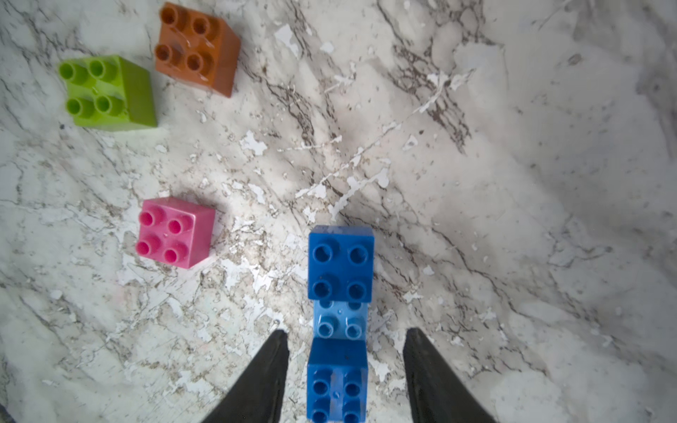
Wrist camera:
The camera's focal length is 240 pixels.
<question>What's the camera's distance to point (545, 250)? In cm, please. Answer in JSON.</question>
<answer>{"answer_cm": 14.7}</answer>
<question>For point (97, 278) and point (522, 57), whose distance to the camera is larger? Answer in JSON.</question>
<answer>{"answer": "point (97, 278)"}</answer>
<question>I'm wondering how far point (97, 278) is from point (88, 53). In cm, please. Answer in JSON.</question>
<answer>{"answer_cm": 13.3}</answer>
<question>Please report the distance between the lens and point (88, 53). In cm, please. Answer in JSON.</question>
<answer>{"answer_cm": 14.1}</answer>
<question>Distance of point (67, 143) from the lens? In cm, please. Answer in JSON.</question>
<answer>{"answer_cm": 14.9}</answer>
